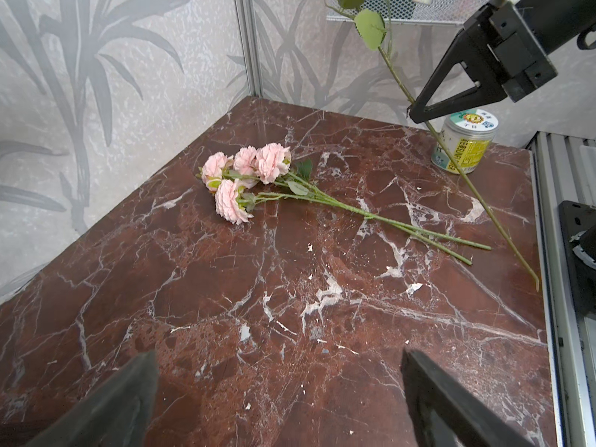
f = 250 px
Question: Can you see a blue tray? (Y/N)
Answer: N.

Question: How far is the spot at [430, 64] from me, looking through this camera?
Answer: 0.588m.

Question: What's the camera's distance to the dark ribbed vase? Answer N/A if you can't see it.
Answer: N/A

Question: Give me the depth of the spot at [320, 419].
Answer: 0.277m.

